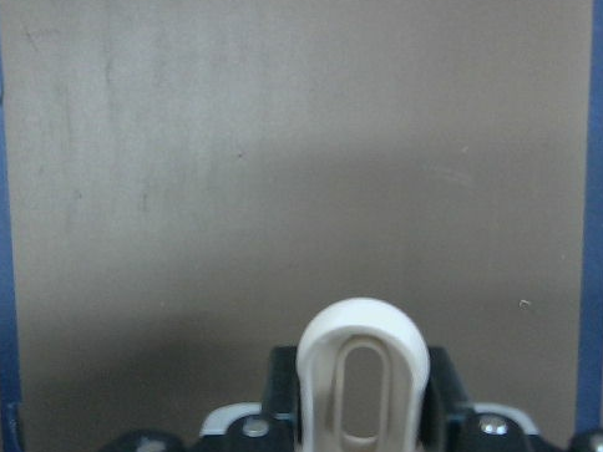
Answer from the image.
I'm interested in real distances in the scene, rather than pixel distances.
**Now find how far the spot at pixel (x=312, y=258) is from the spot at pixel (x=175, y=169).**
Best guess: 6.3 centimeters.

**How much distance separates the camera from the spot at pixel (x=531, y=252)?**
I'd say 21.6 centimeters.

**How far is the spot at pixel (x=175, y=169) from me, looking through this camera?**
Its depth is about 22.6 centimeters.

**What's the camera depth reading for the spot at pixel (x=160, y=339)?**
The camera is 23.1 centimeters from the spot at pixel (x=160, y=339).

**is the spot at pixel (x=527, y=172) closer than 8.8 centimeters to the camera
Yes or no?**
No

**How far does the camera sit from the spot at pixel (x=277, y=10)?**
Around 21.9 centimeters.

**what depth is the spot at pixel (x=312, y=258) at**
22.3 centimeters or so.

